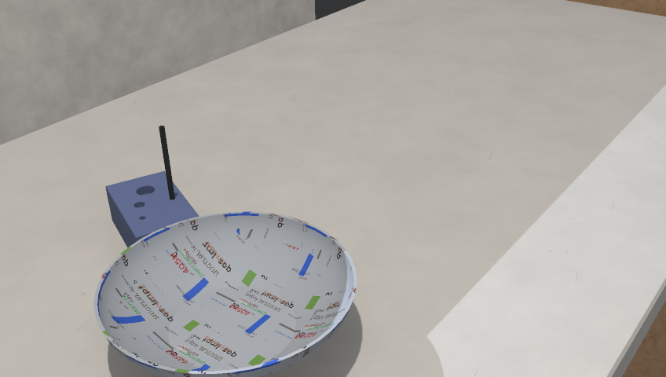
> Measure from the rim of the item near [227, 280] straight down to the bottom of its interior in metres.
0.036
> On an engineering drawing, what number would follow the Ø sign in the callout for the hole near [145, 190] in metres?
0.014
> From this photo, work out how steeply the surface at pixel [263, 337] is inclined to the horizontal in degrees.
0
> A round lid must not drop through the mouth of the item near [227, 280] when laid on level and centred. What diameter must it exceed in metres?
0.154
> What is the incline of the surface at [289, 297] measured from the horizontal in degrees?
30
